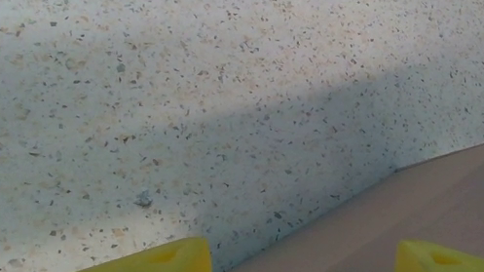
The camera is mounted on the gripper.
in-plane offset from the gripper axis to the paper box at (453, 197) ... right 5.9 centimetres, down 2.2 centimetres
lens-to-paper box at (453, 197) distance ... 14.7 centimetres
